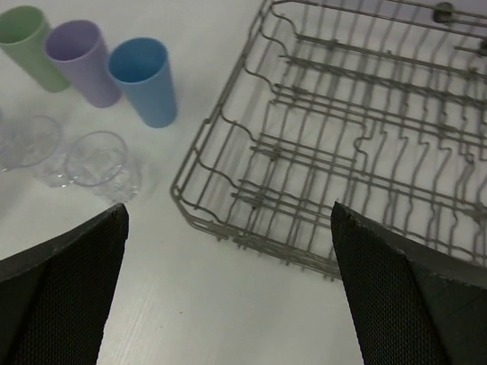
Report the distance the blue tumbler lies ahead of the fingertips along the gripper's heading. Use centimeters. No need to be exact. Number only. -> 37
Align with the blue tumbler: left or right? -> left
